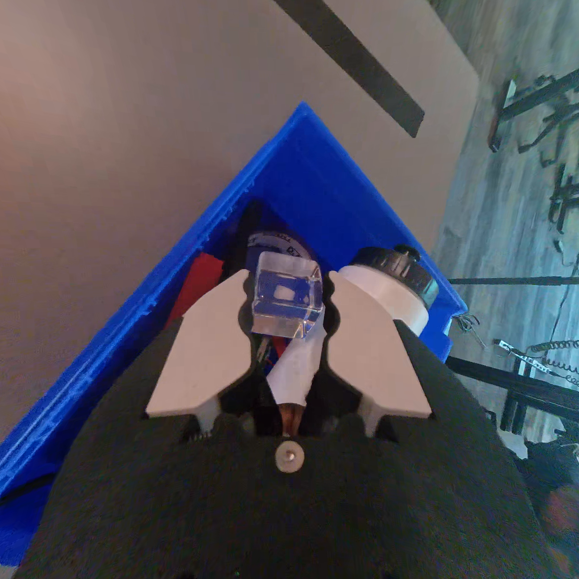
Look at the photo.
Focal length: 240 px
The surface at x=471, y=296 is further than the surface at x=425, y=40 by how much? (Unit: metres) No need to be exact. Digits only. 1.32
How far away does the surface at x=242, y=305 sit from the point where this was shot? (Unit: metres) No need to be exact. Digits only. 0.10
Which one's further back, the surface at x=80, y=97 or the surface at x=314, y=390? surface at x=80, y=97
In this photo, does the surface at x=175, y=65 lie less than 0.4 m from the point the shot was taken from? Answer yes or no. Yes
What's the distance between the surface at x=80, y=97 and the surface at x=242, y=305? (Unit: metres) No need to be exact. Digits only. 0.21
